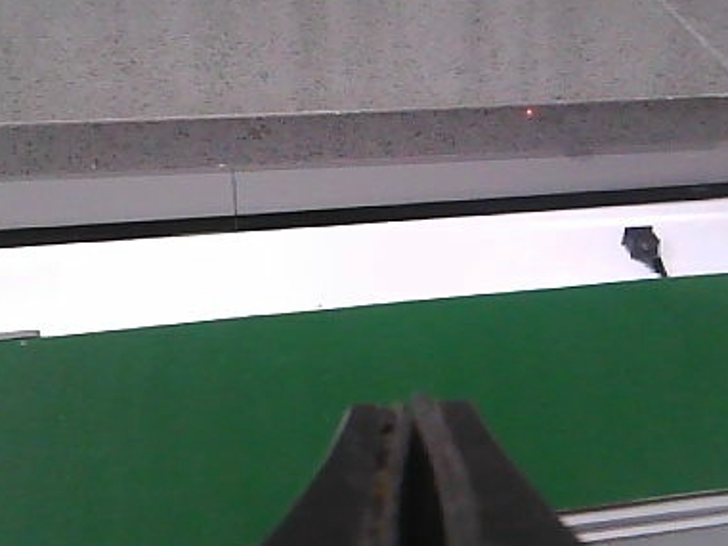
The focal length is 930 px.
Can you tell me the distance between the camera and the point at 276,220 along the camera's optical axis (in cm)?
69.3

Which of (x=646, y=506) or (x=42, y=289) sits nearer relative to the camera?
(x=646, y=506)

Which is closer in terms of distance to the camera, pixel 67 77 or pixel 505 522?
pixel 505 522

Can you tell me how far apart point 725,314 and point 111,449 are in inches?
12.69

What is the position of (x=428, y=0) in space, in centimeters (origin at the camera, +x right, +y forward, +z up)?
(5.5, 79.3, 23.2)

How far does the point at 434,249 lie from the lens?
26.32 inches

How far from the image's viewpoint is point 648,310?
0.506 meters

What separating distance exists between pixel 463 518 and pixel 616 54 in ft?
2.222

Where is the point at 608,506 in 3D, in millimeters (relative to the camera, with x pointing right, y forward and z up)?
(105, 402, -100)

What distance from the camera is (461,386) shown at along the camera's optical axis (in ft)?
1.509

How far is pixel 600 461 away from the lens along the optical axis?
0.421 m

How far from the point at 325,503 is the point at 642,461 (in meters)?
0.358

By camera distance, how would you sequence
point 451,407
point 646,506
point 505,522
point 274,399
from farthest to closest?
1. point 274,399
2. point 646,506
3. point 451,407
4. point 505,522

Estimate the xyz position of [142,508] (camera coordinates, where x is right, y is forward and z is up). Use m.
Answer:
(-0.093, 0.404, -0.099)

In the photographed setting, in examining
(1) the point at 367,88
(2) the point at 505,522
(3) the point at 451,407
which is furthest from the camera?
(1) the point at 367,88

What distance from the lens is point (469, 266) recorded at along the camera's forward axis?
2.140 feet

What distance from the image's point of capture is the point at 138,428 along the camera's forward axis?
439 mm

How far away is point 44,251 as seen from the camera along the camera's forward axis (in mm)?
664

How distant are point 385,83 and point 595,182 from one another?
0.587ft

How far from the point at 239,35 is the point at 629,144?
309mm

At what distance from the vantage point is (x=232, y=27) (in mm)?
743

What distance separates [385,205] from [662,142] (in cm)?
20.9

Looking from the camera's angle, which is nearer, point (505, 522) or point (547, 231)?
point (505, 522)
